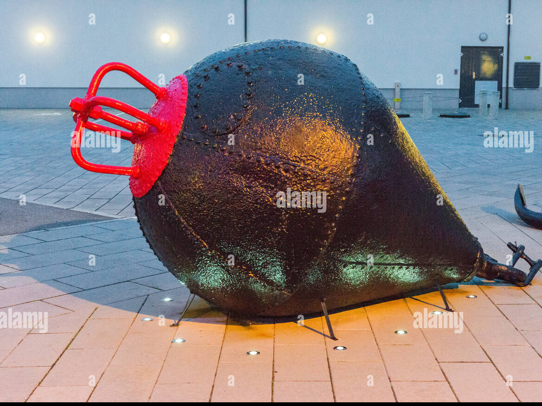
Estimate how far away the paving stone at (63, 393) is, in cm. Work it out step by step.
Edges: (31, 395), (90, 394)
Real size ~ 28.8 cm
Size in pixels = sqrt((90 - 31)**2 + (395 - 394)**2) = 59 px
Focal length ~ 640 px
Distance = focal length * real size / size in pixels = 640 * 28.8 / 59 = 312.4 cm
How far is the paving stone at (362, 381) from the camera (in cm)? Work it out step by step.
Edges: (332, 381), (389, 381)
Real size ~ 29.0 cm
Size in pixels = 389 - 332 = 57 px
Distance = focal length * real size / size in pixels = 640 * 29.0 / 57 = 325.6 cm
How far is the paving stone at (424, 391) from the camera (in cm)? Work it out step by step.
Edges: (394, 391), (452, 391)
Real size ~ 28.6 cm
Size in pixels = 452 - 394 = 58 px
Distance = focal length * real size / size in pixels = 640 * 28.6 / 58 = 315.6 cm
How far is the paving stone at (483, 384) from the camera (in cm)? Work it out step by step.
Edges: (440, 364), (517, 400)
Real size ~ 42.8 cm
Size in pixels = sqrt((517 - 440)**2 + (400 - 364)**2) = 85 px
Distance = focal length * real size / size in pixels = 640 * 42.8 / 85 = 322.3 cm
